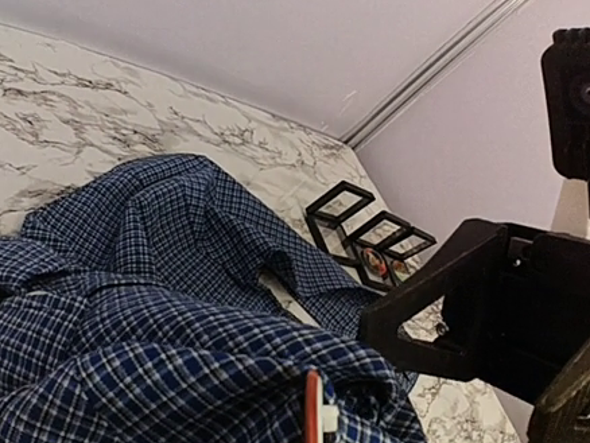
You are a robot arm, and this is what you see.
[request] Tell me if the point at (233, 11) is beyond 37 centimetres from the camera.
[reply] yes
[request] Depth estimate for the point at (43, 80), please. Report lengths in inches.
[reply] ~15.7 inches
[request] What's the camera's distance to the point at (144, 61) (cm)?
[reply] ~57.7 centimetres
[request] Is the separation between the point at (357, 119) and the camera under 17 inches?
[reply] no
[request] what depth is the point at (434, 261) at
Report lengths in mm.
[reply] ~152 millimetres
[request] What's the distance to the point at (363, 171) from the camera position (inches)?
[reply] ~34.7 inches
